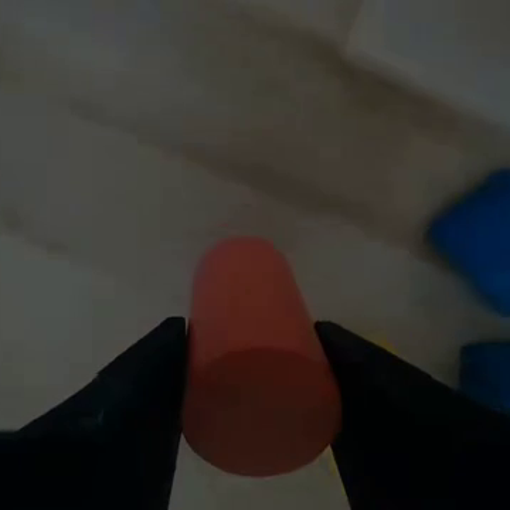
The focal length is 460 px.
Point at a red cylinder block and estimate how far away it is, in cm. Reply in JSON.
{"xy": [251, 359], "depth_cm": 8.5}
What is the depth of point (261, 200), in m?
0.154
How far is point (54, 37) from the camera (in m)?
0.139
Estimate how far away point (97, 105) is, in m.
0.145
